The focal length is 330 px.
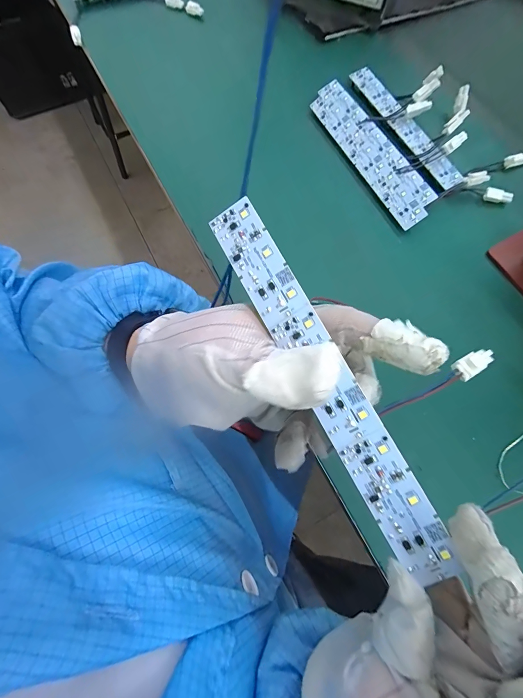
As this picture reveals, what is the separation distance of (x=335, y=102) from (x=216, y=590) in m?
0.466

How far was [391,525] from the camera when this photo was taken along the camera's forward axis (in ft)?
0.461

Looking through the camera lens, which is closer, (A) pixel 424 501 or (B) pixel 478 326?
(A) pixel 424 501

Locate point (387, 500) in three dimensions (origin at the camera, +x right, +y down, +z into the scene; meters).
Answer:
(0.055, 0.065, 0.141)

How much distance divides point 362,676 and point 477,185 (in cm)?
39.9

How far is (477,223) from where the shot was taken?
33.1 centimetres

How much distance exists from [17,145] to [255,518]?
1699 mm

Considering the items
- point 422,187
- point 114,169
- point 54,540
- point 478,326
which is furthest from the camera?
point 114,169

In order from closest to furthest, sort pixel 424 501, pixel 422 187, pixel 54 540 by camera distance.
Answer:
pixel 424 501, pixel 54 540, pixel 422 187

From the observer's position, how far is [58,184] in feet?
4.714

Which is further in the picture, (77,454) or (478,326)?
(478,326)

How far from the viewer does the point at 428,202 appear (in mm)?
326

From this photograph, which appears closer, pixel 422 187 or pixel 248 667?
pixel 248 667

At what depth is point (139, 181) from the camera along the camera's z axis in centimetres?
134.7

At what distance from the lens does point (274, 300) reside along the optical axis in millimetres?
158

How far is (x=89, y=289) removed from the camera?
19.0 cm

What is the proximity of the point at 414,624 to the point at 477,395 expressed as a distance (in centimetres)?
19.9

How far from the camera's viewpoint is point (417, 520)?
13.8 centimetres

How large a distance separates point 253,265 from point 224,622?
0.196m

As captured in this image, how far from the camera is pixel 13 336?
216mm

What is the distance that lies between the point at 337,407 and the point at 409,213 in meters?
0.256

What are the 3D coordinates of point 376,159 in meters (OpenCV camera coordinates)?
(0.120, -0.197, 0.339)

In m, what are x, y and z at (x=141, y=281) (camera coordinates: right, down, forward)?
(-0.076, -0.042, 0.206)
